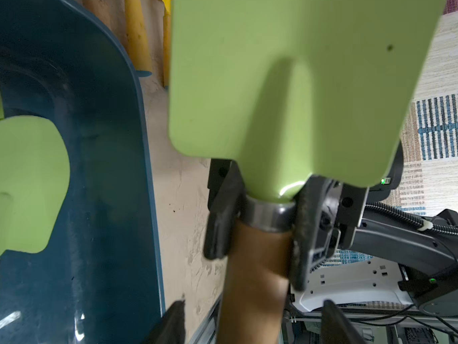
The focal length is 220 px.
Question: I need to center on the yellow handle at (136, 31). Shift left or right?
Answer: left

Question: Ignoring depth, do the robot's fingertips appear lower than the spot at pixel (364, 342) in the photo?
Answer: no

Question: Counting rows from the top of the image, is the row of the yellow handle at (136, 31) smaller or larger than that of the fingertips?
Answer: smaller

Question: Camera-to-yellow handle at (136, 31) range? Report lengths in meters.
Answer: 0.276

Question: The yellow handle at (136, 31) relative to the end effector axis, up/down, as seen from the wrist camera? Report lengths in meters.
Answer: up 0.100

